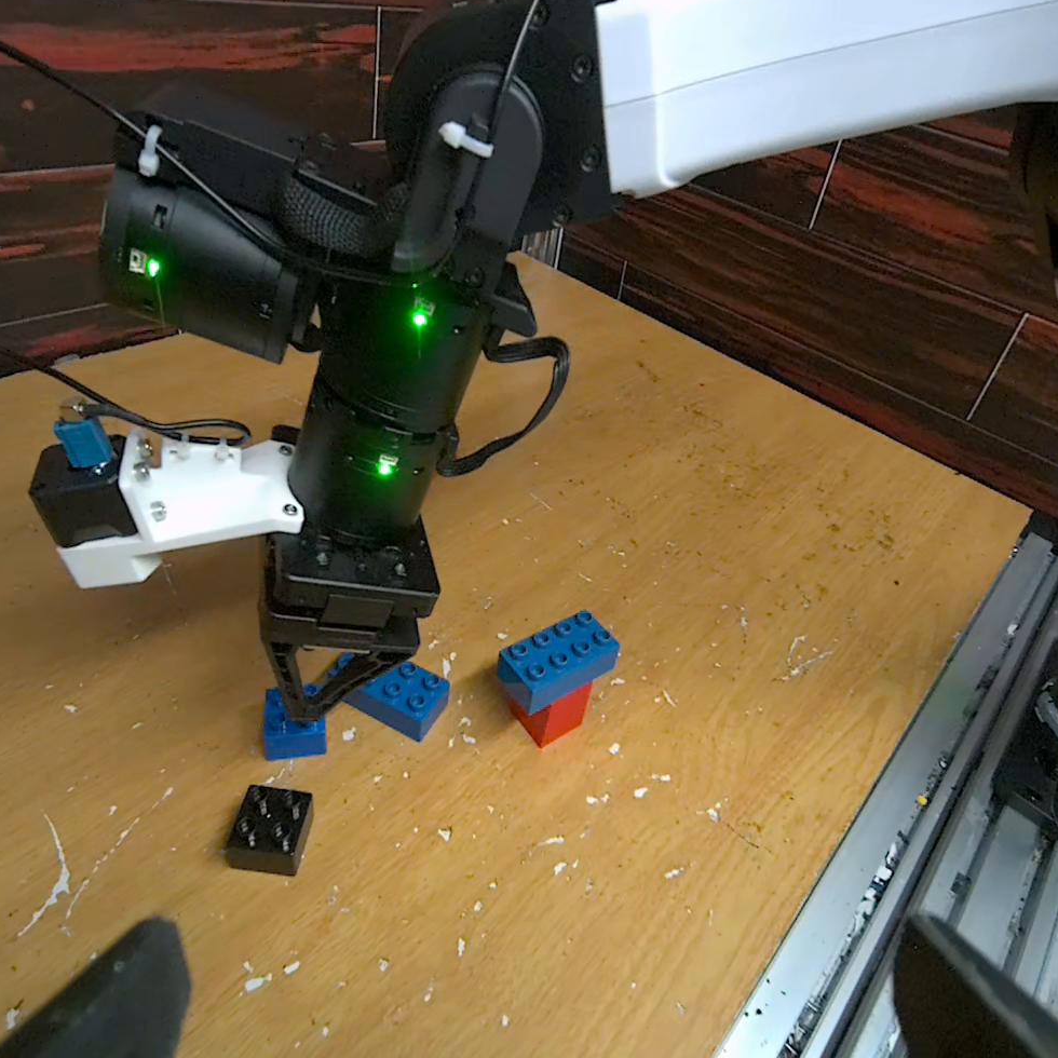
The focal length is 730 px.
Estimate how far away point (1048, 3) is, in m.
0.209
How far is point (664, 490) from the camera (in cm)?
62.7
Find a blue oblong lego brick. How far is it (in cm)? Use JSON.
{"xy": [558, 659], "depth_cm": 39.0}
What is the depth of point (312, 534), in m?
0.284
